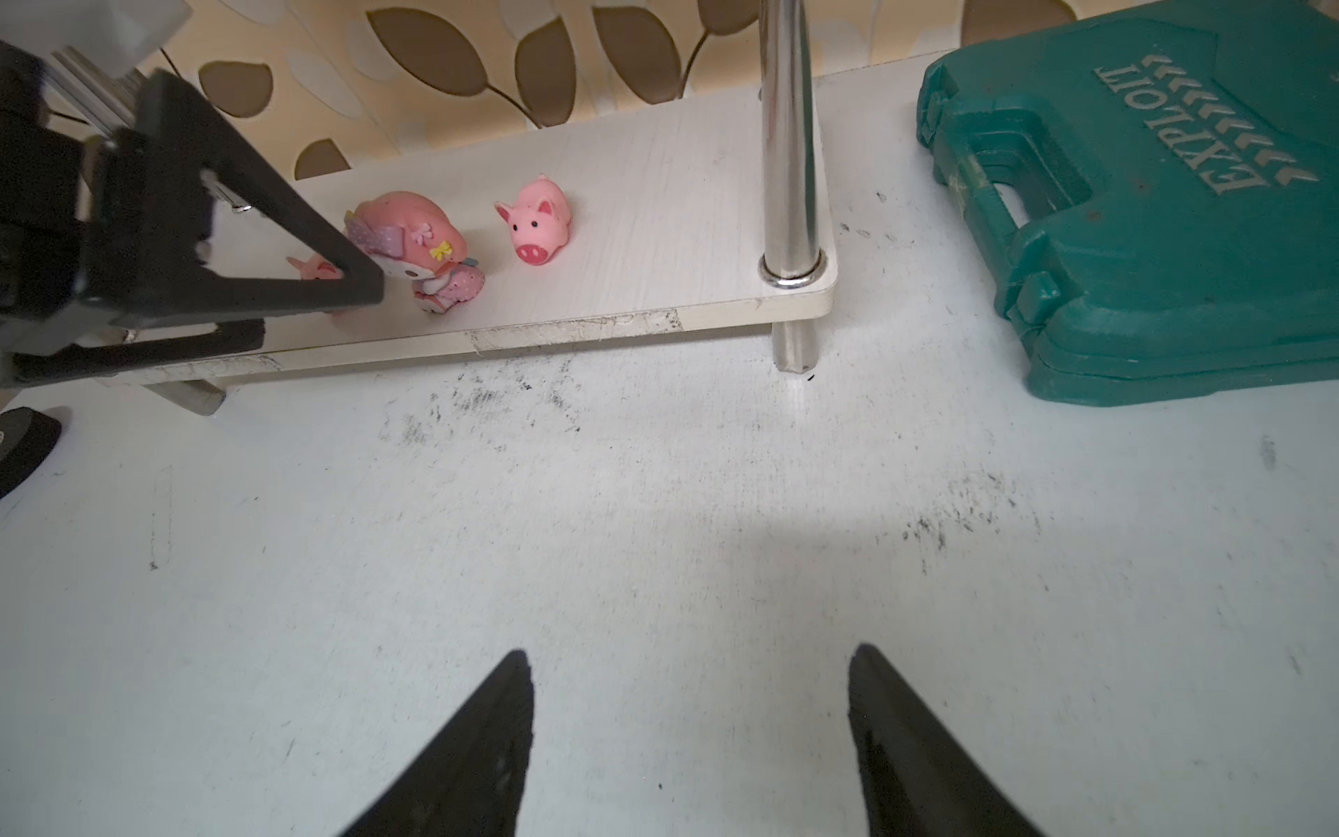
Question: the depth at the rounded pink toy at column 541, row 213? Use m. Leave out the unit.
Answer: 0.26

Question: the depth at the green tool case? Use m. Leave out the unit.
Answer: 0.23

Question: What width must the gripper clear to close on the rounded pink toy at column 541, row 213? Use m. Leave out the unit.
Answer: 0.04

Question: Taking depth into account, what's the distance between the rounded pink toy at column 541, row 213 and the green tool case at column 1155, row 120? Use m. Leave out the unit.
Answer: 0.31

